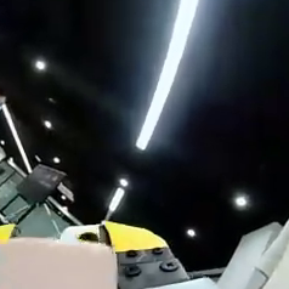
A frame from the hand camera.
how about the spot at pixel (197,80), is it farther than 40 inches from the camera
yes
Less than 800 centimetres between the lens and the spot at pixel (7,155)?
yes
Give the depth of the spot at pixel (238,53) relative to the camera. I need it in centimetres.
Somewhere near 190.9 centimetres.
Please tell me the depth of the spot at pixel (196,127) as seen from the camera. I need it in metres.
About 2.748 metres from the camera.
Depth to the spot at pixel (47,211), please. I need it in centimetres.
The camera is 537.2 centimetres from the spot at pixel (47,211).
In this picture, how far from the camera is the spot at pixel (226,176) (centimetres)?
303.8 centimetres.
